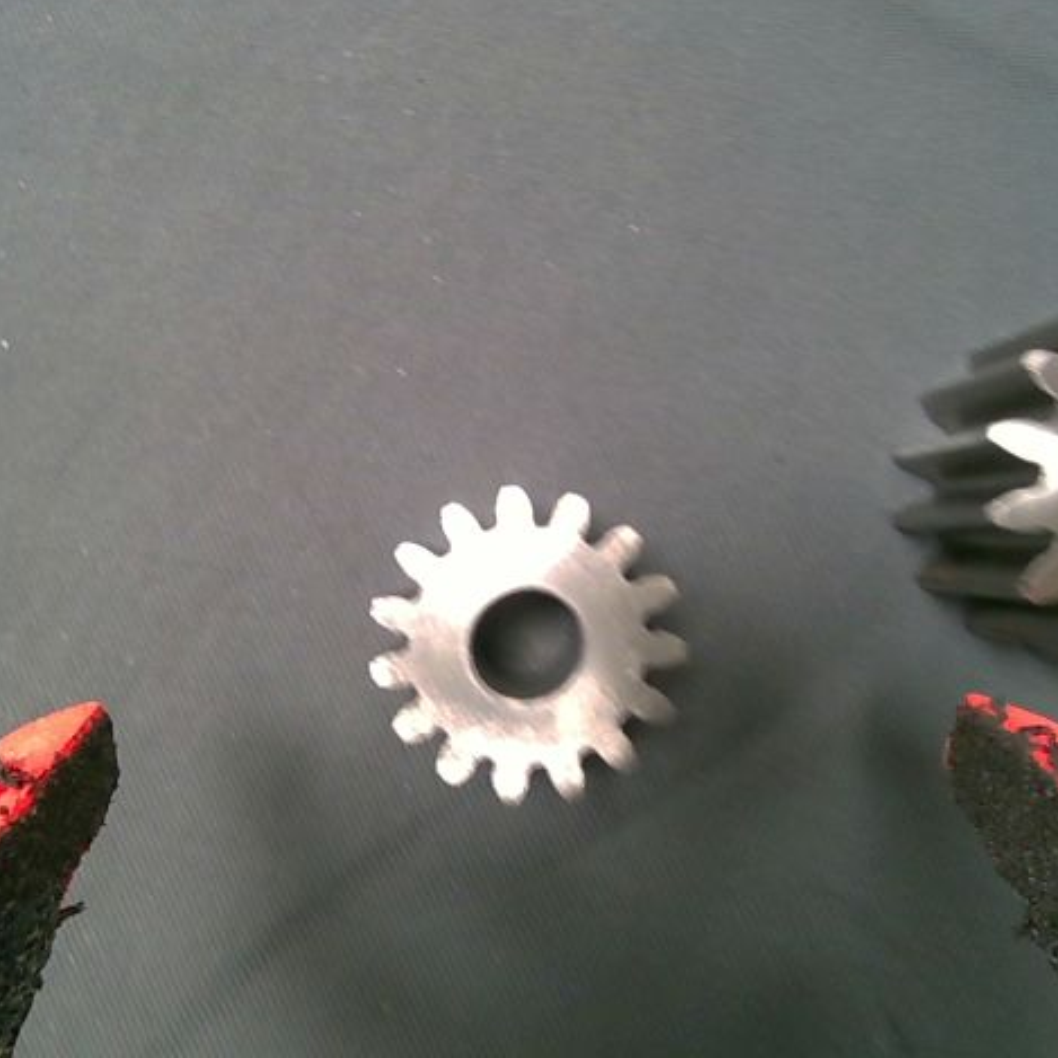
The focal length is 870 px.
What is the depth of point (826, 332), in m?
0.143
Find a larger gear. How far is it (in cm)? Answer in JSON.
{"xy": [504, 560], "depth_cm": 12.0}
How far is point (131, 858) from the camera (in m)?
0.145
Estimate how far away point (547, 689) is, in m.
0.123
